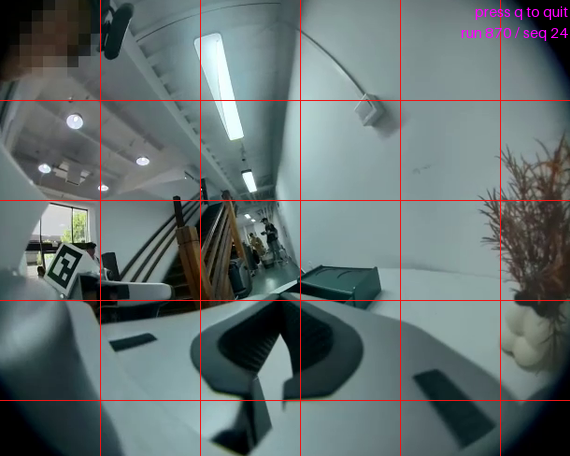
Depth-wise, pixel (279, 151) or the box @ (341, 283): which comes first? The nearer one is the box @ (341, 283).
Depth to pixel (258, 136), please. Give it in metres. Around 2.04 m.
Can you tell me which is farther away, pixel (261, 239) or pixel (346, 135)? My answer is pixel (261, 239).
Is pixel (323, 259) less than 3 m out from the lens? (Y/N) Y
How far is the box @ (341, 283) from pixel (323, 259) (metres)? That's roughly 1.09 m.
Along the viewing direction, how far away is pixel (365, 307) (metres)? 0.32 m.
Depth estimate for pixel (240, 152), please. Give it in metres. The camera is 2.31 m from pixel (240, 152).
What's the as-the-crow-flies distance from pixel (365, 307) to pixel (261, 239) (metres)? Approximately 4.43 m.
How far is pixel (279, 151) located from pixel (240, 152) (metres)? Approximately 0.78 m.
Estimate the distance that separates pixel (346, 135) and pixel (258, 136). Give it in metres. Just about 1.94 m.
